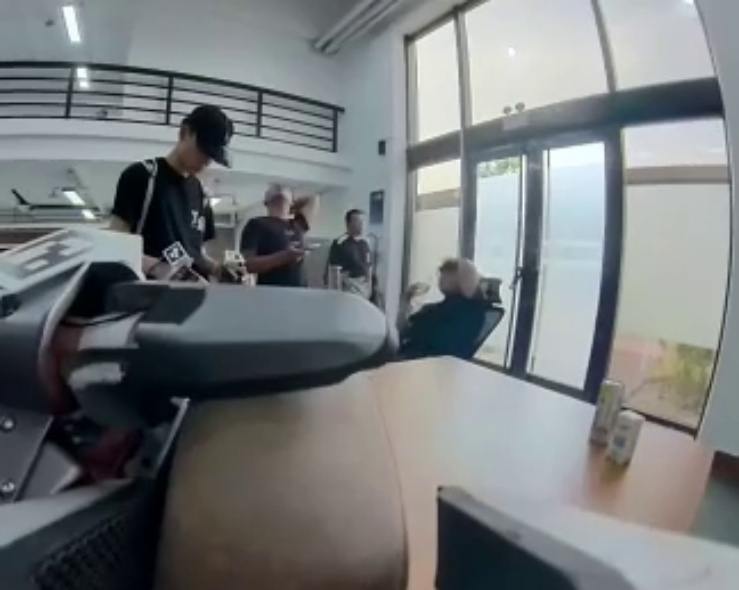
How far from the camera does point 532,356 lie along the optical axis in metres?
3.353

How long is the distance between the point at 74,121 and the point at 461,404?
4529 millimetres

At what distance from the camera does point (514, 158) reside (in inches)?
134.08

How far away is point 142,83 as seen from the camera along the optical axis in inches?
128.84

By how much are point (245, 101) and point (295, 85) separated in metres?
0.882

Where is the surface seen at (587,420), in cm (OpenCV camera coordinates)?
(59.6, 32.3, 85.1)

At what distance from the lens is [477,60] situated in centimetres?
361.4

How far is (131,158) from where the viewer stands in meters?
3.255

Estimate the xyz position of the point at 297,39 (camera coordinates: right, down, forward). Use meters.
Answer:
(-0.926, -3.919, 4.522)

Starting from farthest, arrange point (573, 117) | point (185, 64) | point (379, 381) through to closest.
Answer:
point (185, 64), point (573, 117), point (379, 381)

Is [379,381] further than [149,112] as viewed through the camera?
No

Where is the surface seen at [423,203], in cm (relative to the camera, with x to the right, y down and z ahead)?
(69.9, -115.8, 440.2)

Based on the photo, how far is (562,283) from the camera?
123.68 inches

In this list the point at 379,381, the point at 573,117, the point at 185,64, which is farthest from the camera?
the point at 185,64

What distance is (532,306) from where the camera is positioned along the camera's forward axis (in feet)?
10.947

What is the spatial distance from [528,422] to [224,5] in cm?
580.1

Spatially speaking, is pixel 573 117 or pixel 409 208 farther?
pixel 409 208

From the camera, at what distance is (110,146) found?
10.139 ft

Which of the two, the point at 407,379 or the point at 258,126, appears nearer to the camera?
the point at 407,379

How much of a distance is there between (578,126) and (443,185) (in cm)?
166.2

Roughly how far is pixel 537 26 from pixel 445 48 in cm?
124.4

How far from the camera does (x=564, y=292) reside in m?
3.118

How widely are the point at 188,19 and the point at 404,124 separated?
3.292m
